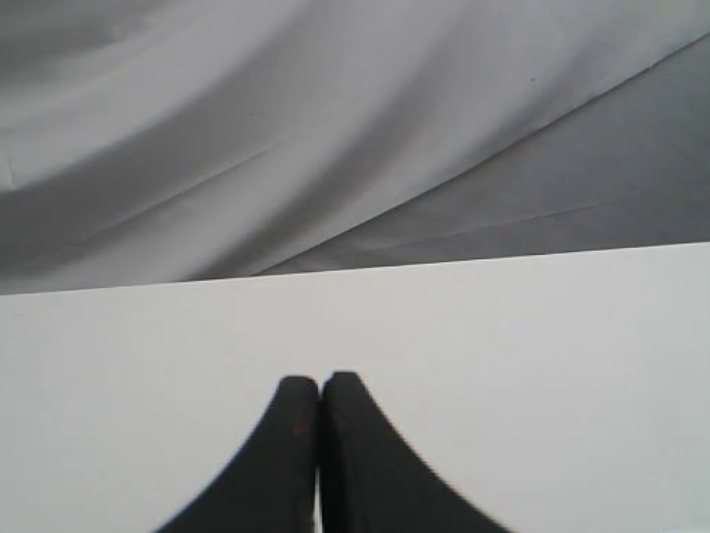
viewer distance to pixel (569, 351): 19 in
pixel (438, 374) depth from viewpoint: 19 in
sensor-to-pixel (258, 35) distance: 41 in
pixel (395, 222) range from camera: 47 in
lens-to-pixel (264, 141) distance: 44 in
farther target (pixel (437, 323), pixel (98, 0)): pixel (98, 0)
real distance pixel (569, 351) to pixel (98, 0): 34 in
